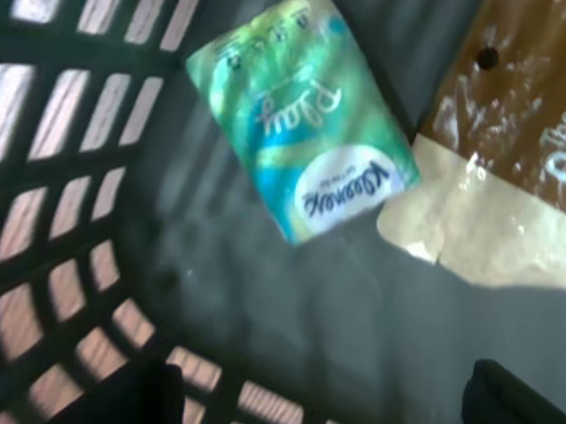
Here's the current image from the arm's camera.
What depth does the camera see the spot at (34, 213) at, in mm?
Answer: 153 millimetres
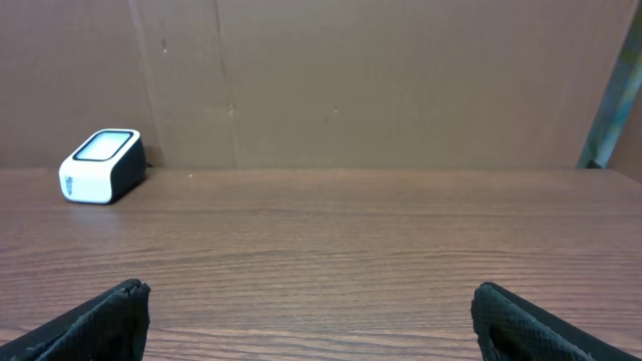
What depth does the camera see the spot at (276, 343) at, in mm?
Answer: 289 millimetres
